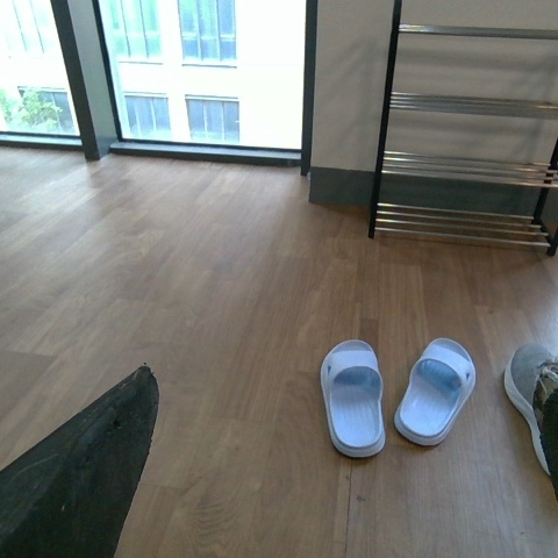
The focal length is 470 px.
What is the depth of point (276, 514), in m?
0.615
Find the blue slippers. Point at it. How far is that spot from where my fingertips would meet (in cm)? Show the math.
Where the fingertips would meet: pixel (340, 383), depth ≈ 10.2 cm
Blue slippers: pixel (436, 390), depth ≈ 77.1 cm
Ahead = object depth - fingertip depth = 77.1 - 10.2 = 66.9 cm
Right of the fingertips ≈ 21.9 cm
Down from the fingertips ≈ 15.2 cm
Total distance = √(ahead² + right² + down²) = √(66.9² + 21.9² + 15.2²) = 72.0 cm
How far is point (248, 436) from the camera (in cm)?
72.0
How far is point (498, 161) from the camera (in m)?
1.346
